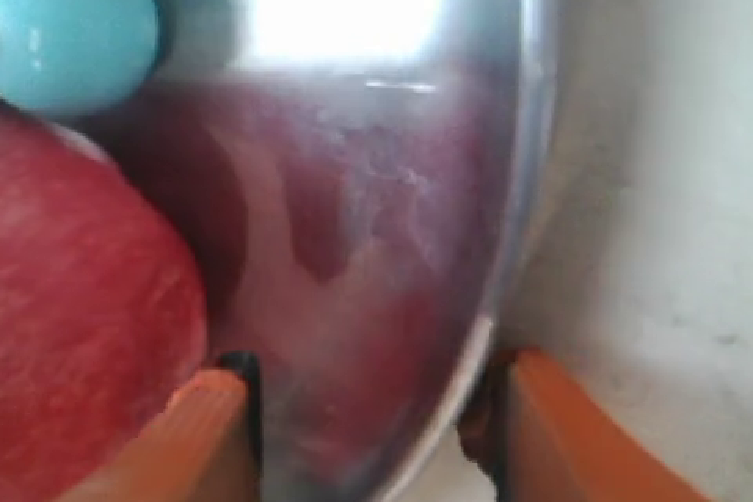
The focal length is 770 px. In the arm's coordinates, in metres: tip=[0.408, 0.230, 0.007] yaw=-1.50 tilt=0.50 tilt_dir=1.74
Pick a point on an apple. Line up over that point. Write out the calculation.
Apple: at (14, 333)
Where the gripper would land: (419, 367)
Gap right in the image ≈ -0.044 m
Gap up in the image ≈ 0.015 m
Image right, in the arm's axes = (cos(yaw), sin(yaw)) = (cos(-1.50), sin(-1.50)) = (0.071, -0.997)
Image up, in the arm's axes = (-sin(yaw), cos(yaw)) = (0.997, 0.071)
Move = gap right · image right + gap up · image up = -0.044 · (0.071, -0.997) + 0.015 · (0.997, 0.071) = (0.012, 0.045) m
Target = tip + move = (0.408, 0.230) + (0.012, 0.045) = (0.420, 0.275) m
Distance to move = √(0.012² + 0.045²) = 0.047 m
Lined up already (within 0.02 m)? 0.047 ≥ 0.02, so no
